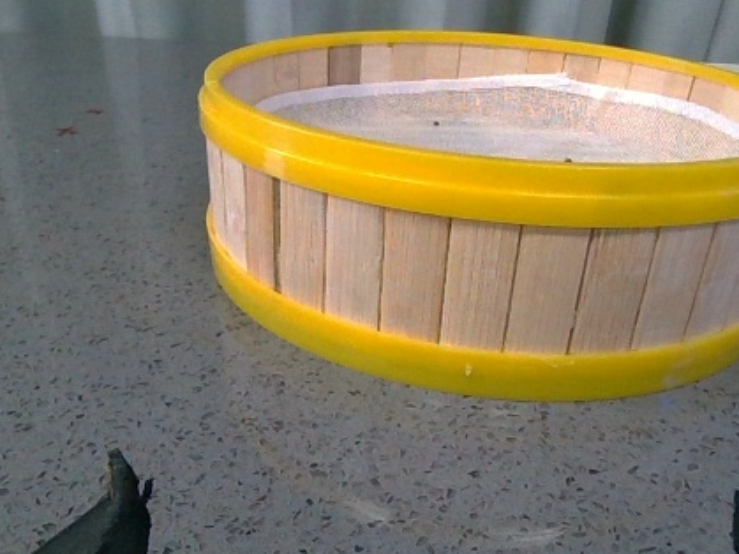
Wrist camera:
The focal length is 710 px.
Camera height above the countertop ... 11 centimeters
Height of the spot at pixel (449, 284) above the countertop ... 3 centimeters
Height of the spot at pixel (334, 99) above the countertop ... 4 centimeters
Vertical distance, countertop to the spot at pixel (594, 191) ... 6 centimeters
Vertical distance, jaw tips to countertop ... 4 centimeters
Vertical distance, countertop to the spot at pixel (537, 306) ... 3 centimeters
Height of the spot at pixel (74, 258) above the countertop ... 0 centimeters
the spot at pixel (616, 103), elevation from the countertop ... 4 centimeters
